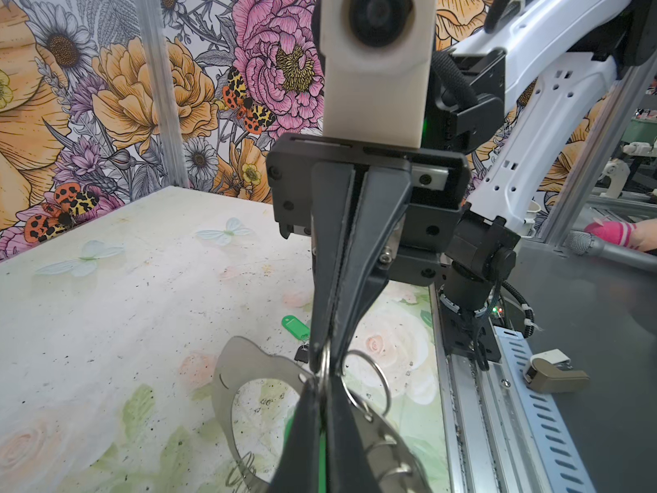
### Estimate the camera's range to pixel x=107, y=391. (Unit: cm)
approximately 30.3 cm

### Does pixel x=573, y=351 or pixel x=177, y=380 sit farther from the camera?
pixel x=573, y=351

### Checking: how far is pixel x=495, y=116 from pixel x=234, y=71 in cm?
approximately 67.6 cm

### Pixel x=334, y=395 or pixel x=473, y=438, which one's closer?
pixel x=334, y=395

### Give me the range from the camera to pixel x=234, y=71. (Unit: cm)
approximately 68.8 cm

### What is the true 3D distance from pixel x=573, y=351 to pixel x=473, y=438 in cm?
approximately 22.5 cm

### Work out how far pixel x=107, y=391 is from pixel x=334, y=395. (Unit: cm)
approximately 34.5 cm

